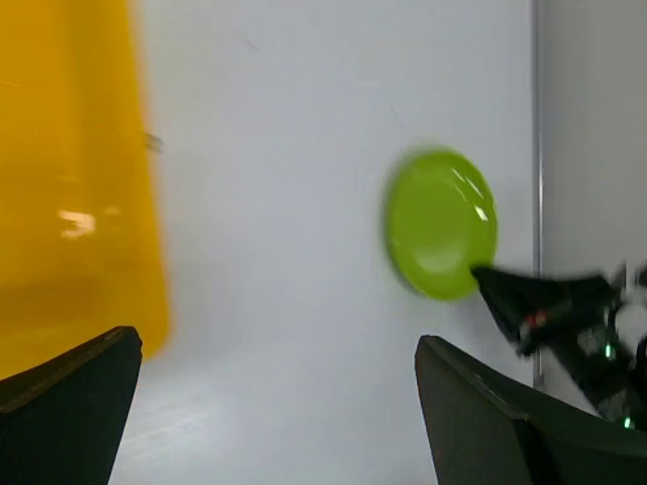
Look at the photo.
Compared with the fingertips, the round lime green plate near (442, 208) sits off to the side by 15.1 cm to the right.
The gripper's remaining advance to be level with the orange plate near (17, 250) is 10.6 cm.
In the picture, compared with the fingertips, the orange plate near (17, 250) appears higher.
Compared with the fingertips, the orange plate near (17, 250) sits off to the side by 14.5 cm to the left.
